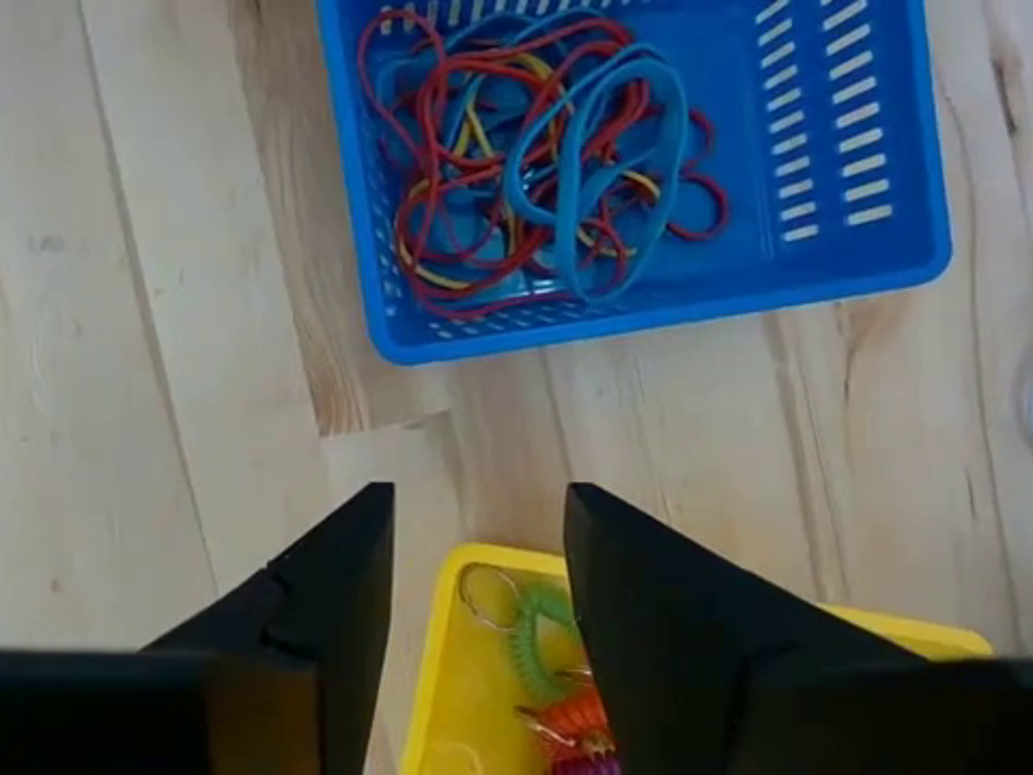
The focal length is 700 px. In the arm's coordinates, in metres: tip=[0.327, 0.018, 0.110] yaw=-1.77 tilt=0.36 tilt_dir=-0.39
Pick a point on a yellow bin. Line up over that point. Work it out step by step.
Yellow bin: pixel (468, 733)
Where the gripper would land: (421, 446)
Error right in the picture ≈ 0.015 m
Error up in the picture ≈ -0.097 m
Picture right, in the arm's axes = (cos(yaw), sin(yaw)) = (cos(-1.77), sin(-1.77)) = (-0.198, -0.980)
Picture up, in the arm's axes = (-sin(yaw), cos(yaw)) = (0.980, -0.198)
Move = error right * picture right + error up * picture up = 0.015 * (-0.198, -0.980) + (-0.097) * (0.980, -0.198) = (-0.098, 0.005) m
New position = tip + move = (0.327, 0.018) + (-0.098, 0.005) = (0.229, 0.023) m
Length of the move = sqrt((-0.098)^2 + 0.005^2) = 0.098 m
Lined up to begin with (within 0.02 m)? 0.098 >= 0.02, so no
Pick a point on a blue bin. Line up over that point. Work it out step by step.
Blue bin: pixel (803, 67)
Where the gripper would land: (421, 446)
Error right in the picture ≈ 0.114 m
Error up in the picture ≈ 0.117 m
Picture right, in the arm's axes = (cos(yaw), sin(yaw)) = (cos(-1.77), sin(-1.77)) = (-0.198, -0.980)
Picture up, in the arm's axes = (-sin(yaw), cos(yaw)) = (0.980, -0.198)
Move = error right * picture right + error up * picture up = 0.114 * (-0.198, -0.980) + 0.117 * (0.980, -0.198) = (0.092, -0.135) m
New position = tip + move = (0.327, 0.018) + (0.092, -0.135) = (0.419, -0.117) m
Length of the move = sqrt(0.092^2 + (-0.135)^2) = 0.163 m
Lined up to begin with (within 0.02 m)? 0.163 >= 0.02, so no
